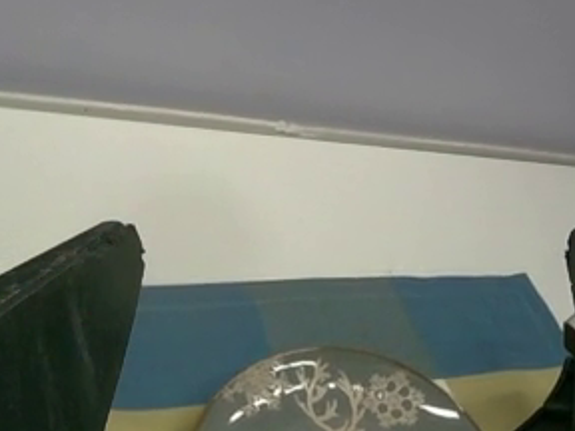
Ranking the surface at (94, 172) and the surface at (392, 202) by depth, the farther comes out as the surface at (392, 202).
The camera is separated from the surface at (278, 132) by 0.845 m.
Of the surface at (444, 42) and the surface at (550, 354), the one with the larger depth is the surface at (444, 42).
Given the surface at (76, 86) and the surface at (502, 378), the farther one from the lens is the surface at (76, 86).
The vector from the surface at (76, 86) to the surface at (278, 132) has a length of 0.208 m.
